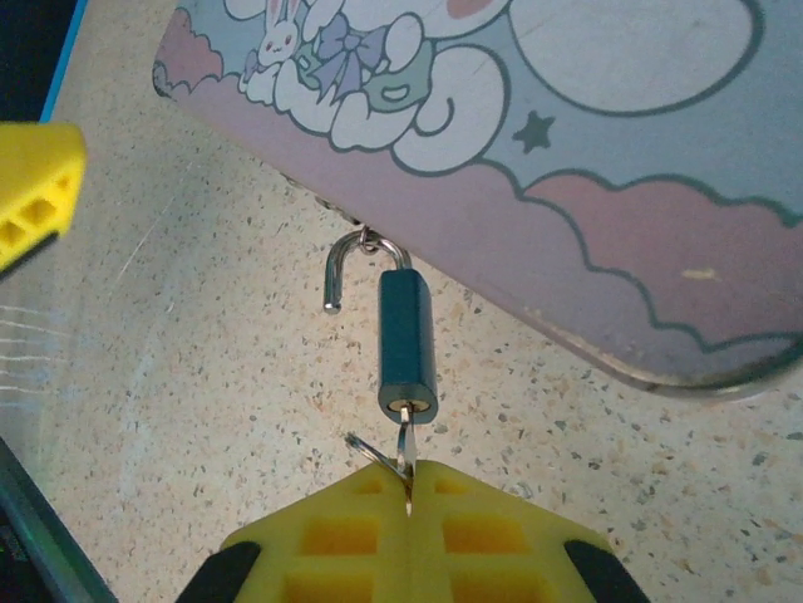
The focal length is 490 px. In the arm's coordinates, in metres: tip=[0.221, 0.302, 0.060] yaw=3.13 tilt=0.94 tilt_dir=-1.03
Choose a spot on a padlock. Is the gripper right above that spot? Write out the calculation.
Padlock: at (408, 339)
Spot straight below the gripper: (519, 479)
Error right in the image ≈ 0.008 m (as if seen from straight overhead; perspective puts the point's pixel left of the landing spot)
Error up in the image ≈ 0.026 m
Image right, in the arm's axes = (cos(yaw), sin(yaw)) = (cos(3.13), sin(3.13)) = (-1.000, 0.012)
Image up, in the arm's axes = (-sin(yaw), cos(yaw)) = (-0.012, -1.000)
Move = error right × image right + error up × image up = 0.008 × (-1.000, 0.012) + 0.026 × (-0.012, -1.000) = (-0.008, -0.026) m
Goal = tip + move = (0.221, 0.302) + (-0.008, -0.026) = (0.213, 0.276) m
Distance to move = √((-0.008)² + (-0.026)²) = 0.027 m
Lined up (within 0.02 m)? 0.027 ≥ 0.02, so no
